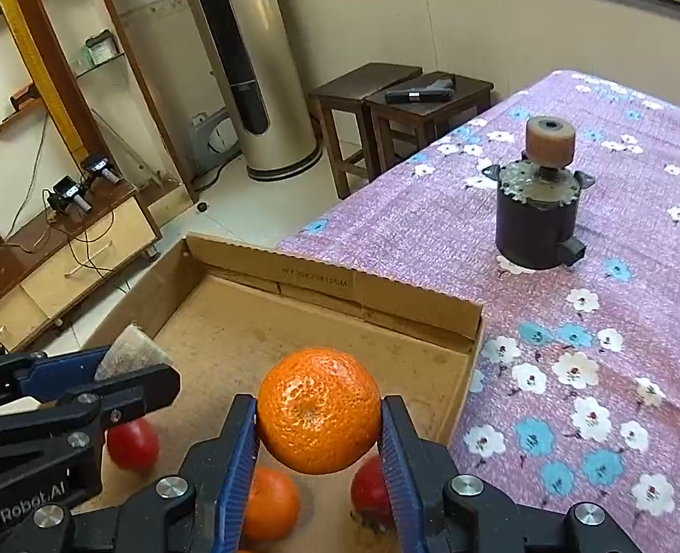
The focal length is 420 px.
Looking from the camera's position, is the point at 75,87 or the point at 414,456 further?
the point at 75,87

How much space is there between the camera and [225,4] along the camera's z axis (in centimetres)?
138.4

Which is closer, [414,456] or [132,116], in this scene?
[414,456]

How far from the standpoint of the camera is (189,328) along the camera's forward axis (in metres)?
0.27

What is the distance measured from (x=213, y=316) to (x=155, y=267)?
0.05 meters

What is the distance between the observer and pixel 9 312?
4.145 ft

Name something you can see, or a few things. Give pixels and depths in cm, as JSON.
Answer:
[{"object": "tablecloth", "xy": [648, 307], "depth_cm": 21.8}]

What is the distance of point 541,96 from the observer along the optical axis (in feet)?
1.46

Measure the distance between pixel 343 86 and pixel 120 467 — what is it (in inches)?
56.94

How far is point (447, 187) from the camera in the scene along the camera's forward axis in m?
0.34

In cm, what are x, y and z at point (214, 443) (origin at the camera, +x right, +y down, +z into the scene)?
(-3.0, 4.0, 9.3)

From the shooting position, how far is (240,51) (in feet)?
5.02

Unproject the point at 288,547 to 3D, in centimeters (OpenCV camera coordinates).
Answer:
(-2.2, 12.3, 16.3)

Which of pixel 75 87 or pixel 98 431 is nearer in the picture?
pixel 98 431

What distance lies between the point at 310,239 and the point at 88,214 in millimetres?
1478

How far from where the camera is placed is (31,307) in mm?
1325

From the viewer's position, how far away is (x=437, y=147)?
0.39 m

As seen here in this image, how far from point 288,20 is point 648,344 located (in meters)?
2.04
